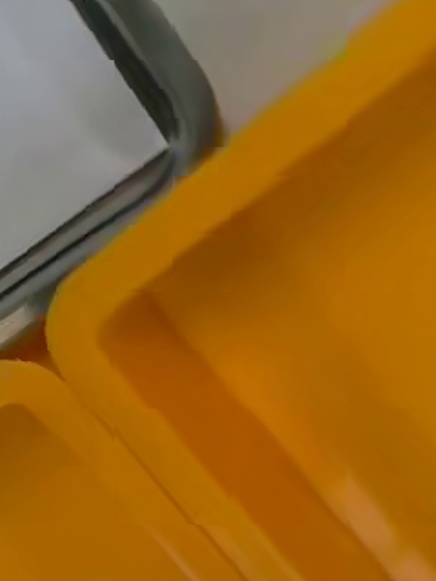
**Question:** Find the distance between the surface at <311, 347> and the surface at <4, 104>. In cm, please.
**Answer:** That's roughly 14.9 cm.

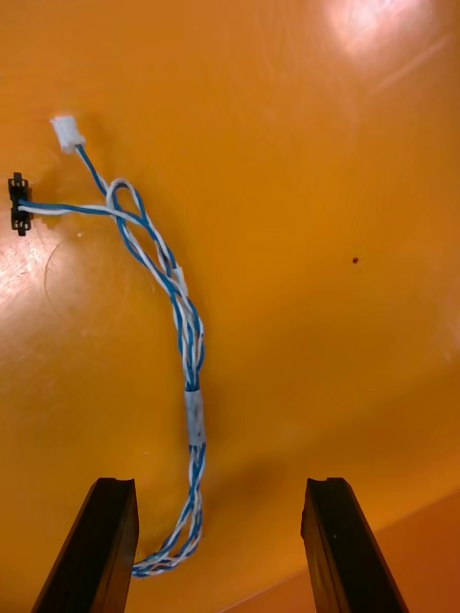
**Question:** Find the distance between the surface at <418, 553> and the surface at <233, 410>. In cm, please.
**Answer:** That's roughly 8.2 cm.

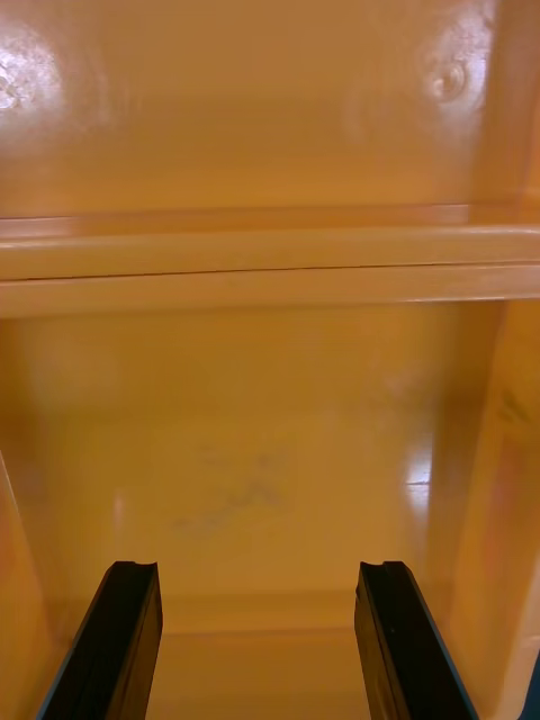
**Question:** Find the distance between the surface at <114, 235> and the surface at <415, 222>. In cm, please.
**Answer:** That's roughly 12.1 cm.

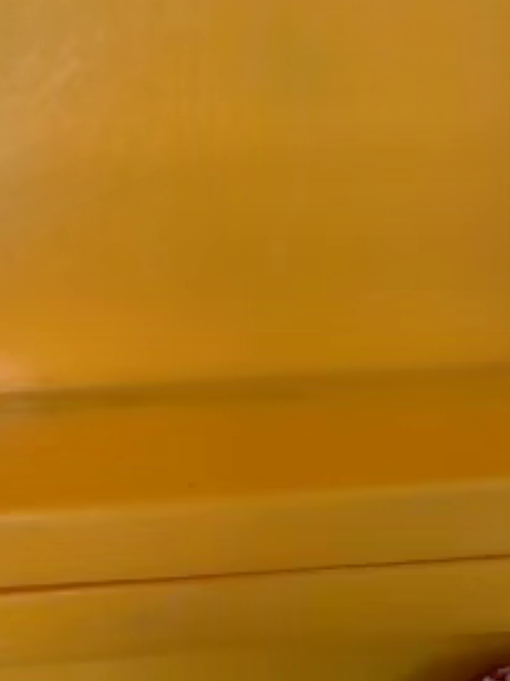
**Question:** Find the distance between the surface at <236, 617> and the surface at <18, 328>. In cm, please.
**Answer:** That's roughly 8.7 cm.

